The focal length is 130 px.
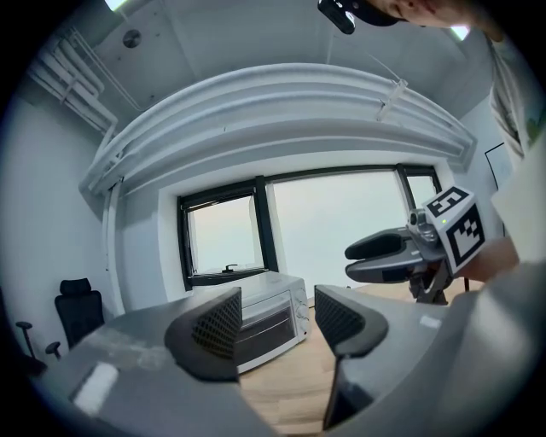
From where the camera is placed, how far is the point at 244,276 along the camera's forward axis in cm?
110.1

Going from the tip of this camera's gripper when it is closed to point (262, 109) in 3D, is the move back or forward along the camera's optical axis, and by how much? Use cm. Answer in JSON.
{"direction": "forward", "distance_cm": 56.8}

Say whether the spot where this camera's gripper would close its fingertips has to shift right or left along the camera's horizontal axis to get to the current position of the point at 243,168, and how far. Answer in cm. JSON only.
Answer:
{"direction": "left", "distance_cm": 26.8}

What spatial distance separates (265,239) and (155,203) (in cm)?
110.3

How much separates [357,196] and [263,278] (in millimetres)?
1170

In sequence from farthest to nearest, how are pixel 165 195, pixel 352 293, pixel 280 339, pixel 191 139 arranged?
pixel 165 195
pixel 191 139
pixel 280 339
pixel 352 293

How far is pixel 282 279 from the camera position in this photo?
1.577ft

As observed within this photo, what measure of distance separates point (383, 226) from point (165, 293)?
213.2cm

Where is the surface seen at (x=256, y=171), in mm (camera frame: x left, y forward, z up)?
(165, 1065, 432)

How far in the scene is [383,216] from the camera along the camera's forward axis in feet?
3.59

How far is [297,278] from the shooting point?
1.480 feet

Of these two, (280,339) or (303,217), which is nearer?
(280,339)

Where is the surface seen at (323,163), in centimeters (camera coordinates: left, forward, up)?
(-43.9, 107.4, 52.4)

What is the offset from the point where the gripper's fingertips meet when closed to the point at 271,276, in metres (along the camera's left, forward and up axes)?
(0.025, 0.444, -0.200)

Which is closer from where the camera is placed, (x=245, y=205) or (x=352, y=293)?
(x=352, y=293)

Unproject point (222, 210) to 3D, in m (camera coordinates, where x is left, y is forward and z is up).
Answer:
(0.533, 1.232, 0.106)

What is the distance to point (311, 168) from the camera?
45.09 inches

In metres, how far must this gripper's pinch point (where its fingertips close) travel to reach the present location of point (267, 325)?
0.37

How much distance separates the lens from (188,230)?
48.49 inches

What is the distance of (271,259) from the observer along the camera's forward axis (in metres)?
1.06

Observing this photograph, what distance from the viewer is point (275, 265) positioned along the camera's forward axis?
1056mm

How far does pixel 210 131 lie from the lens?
0.74m

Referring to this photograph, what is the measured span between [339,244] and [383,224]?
549 mm

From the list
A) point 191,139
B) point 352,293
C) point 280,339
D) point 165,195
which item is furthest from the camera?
point 165,195

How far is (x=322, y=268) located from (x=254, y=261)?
62.4cm

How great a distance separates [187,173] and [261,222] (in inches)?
31.25
